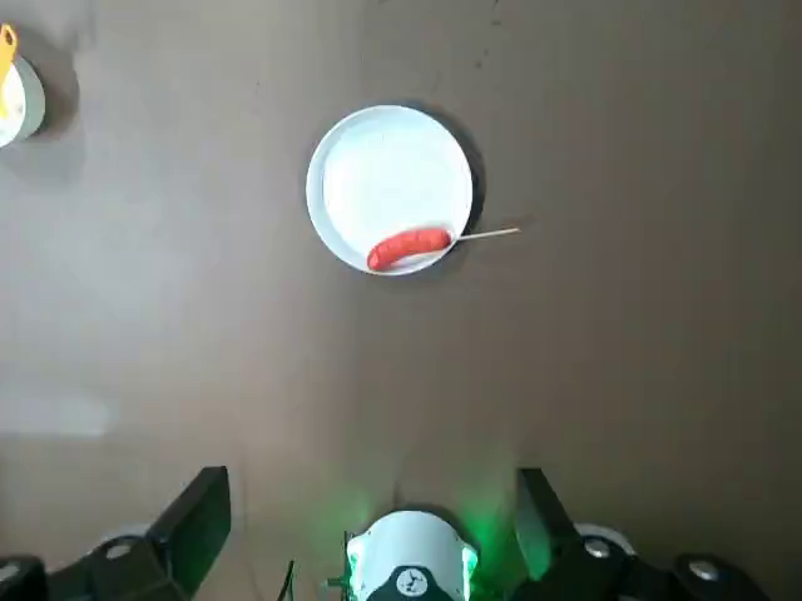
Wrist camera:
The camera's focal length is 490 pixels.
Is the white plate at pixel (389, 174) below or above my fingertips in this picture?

Above.

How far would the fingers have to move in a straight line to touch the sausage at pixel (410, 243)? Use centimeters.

Around 40.5 centimeters.

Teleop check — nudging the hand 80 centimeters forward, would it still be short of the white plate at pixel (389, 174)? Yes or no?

No.

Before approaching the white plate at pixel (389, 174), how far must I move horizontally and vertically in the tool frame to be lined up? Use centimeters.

0.8 centimeters left and 15.2 centimeters up.

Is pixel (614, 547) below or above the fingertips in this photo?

Below.

